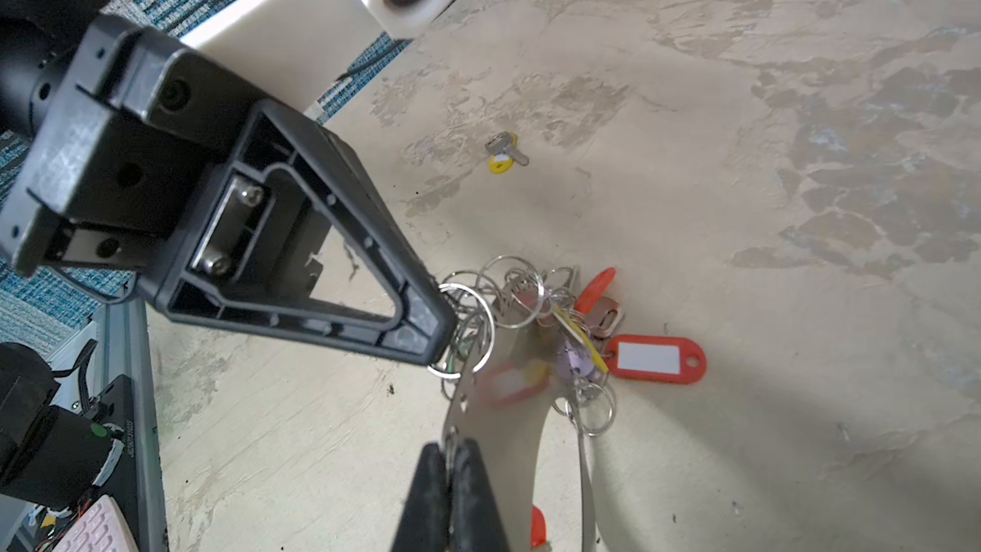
If the camera were pointing due north, would the red tag located at 655,357 be east or west of the keys located at 507,155? Answer in JSON.

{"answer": "east"}

Would the keys located at 507,155 have to shift left in the image to move horizontally toward the red tag located at 655,357? Answer in JSON.

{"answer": "no"}

Imagine walking toward the camera from a point far beyond both objects along its line of sight. Which would you reach second, the keys located at 507,155 or the red tag located at 655,357? Answer in JSON.

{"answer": "the red tag"}

Would the keys located at 507,155 need a longer hook than the red tag located at 655,357 to pull it in to the camera? Answer in JSON.

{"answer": "yes"}

